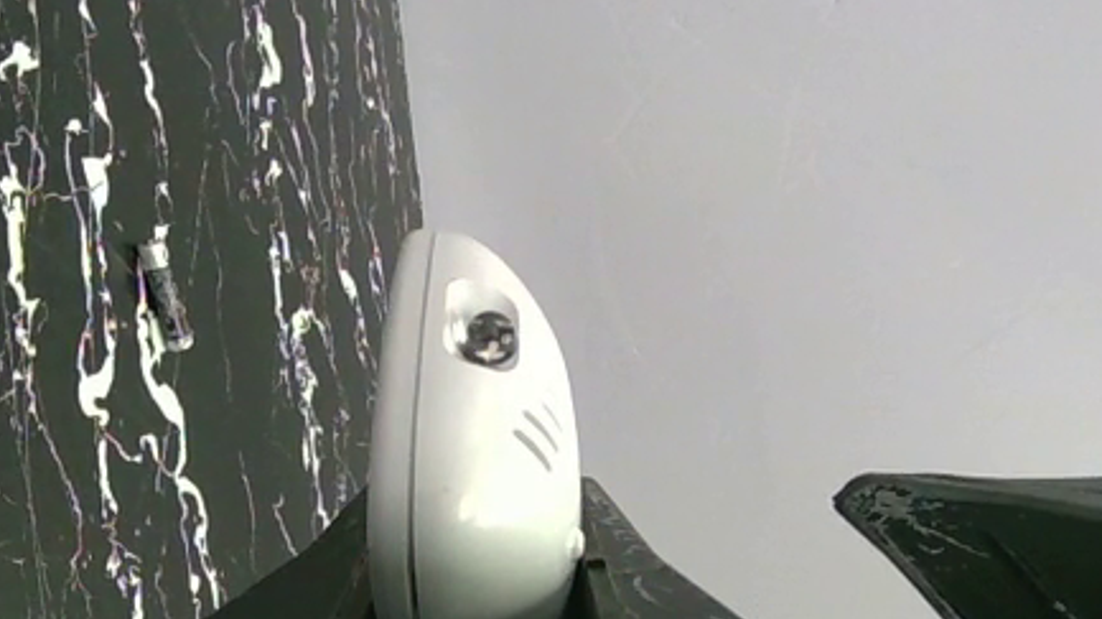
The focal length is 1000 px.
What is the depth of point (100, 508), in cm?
33.4
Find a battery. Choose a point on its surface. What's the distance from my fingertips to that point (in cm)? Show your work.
Where the fingertips would meet: at (484, 497), depth: about 14.9 cm
Battery: at (151, 256), depth: about 36.9 cm
Ahead = object depth - fingertip depth = 36.9 - 14.9 = 22.0 cm
Right of the fingertips: about -12.7 cm
Down from the fingertips: about -6.1 cm
Distance = sqrt(ahead^2 + right^2 + down^2) = sqrt(22.0^2 + (-12.7)^2 + (-6.1)^2) = 26.1 cm
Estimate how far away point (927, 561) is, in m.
0.264
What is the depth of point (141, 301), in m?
0.372
